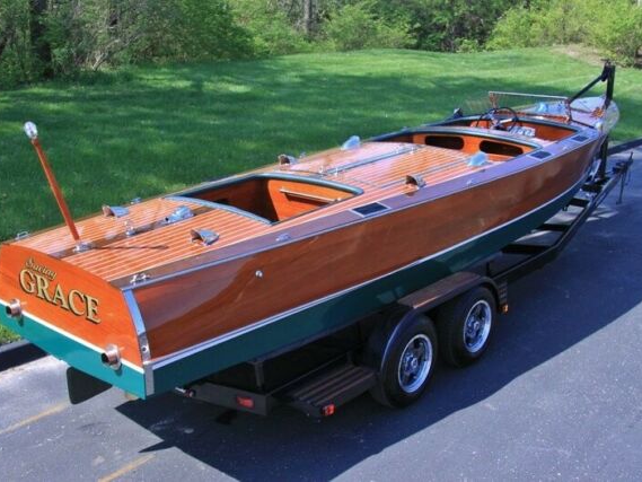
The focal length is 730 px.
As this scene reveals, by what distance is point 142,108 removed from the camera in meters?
12.5

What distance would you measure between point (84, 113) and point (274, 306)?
923 cm

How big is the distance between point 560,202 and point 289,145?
4.82 meters

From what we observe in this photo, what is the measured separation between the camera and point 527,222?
581 cm

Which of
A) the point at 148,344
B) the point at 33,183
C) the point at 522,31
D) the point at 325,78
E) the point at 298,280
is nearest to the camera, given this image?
the point at 148,344

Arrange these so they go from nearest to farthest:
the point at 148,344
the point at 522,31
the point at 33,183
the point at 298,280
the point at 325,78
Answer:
the point at 148,344, the point at 298,280, the point at 33,183, the point at 325,78, the point at 522,31

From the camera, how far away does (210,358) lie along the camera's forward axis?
11.5 ft

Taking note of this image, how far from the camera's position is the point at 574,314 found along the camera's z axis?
19.3ft

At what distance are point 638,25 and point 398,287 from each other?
21233 mm

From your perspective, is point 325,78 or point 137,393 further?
point 325,78

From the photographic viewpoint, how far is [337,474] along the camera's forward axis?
3840 mm

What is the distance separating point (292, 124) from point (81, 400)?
8.26 meters

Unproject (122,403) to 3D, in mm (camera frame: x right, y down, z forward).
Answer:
(-1261, 1032, 4585)

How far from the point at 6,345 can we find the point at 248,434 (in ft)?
6.56

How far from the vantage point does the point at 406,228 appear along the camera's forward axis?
4.46m

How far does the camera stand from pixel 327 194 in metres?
4.93

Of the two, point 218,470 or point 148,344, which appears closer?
point 148,344

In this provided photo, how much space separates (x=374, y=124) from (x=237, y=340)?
877 centimetres

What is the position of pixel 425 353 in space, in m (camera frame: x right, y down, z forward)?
(0.66, 0.71, 4.59)

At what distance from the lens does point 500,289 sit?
5.15m

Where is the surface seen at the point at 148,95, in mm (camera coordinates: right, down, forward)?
(-3307, -2788, 13838)

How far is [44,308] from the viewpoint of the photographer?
380 centimetres

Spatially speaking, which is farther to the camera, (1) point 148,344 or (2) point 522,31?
(2) point 522,31
